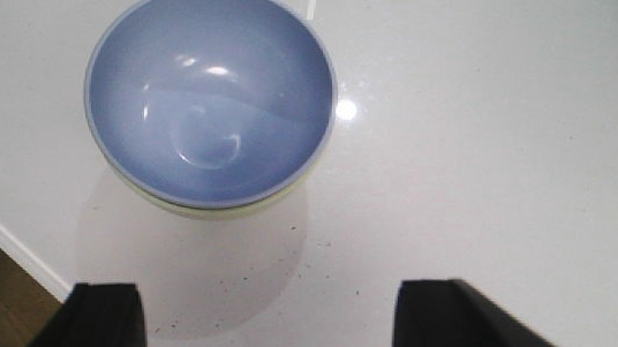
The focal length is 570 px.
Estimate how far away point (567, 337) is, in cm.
32.4
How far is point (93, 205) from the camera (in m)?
0.35
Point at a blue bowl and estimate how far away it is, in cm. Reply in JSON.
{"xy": [210, 85], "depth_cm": 36.3}
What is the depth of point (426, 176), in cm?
36.6
